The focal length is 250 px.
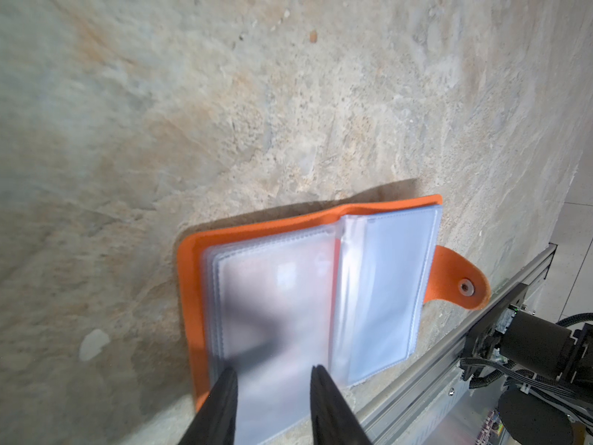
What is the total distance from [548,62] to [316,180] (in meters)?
0.286

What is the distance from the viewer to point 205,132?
0.249 ft

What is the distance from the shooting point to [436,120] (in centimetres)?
16.0

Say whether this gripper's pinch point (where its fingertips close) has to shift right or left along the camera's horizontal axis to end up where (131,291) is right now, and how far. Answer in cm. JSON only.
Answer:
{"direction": "left", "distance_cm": 4.1}

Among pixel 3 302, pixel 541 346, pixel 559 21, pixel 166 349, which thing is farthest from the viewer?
pixel 541 346

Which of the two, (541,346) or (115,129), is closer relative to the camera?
(115,129)

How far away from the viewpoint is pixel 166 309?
0.078 m

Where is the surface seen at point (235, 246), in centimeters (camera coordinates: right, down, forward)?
(-2.1, 0.8, 8.2)

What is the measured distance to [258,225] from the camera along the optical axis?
0.091m

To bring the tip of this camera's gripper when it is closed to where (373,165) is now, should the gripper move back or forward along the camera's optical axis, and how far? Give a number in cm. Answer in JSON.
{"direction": "forward", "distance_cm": 4.1}

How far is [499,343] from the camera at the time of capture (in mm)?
357

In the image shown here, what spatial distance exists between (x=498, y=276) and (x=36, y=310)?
1.459 feet

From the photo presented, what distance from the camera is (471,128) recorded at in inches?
7.58

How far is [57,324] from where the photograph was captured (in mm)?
60

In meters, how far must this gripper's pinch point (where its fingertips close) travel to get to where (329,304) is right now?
0.039

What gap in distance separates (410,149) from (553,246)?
0.614 meters

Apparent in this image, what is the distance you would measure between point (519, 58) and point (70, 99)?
286mm

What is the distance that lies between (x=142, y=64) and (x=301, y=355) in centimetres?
11.2

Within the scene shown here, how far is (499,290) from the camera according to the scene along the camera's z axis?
0.372 m

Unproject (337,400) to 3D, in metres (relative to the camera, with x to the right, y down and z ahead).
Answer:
(0.012, 0.049, 0.072)

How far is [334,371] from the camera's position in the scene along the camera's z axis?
0.409 ft

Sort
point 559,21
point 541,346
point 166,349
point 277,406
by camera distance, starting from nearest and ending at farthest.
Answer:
point 166,349, point 277,406, point 559,21, point 541,346

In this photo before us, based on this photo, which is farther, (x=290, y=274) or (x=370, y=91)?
(x=370, y=91)

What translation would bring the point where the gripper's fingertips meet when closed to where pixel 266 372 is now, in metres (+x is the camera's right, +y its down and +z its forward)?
(-0.002, 0.001, 0.007)

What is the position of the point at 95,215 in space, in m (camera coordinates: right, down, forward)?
(-0.054, -0.002, 0.062)

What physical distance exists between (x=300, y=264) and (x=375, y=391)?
163 mm

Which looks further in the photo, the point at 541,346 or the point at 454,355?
the point at 541,346
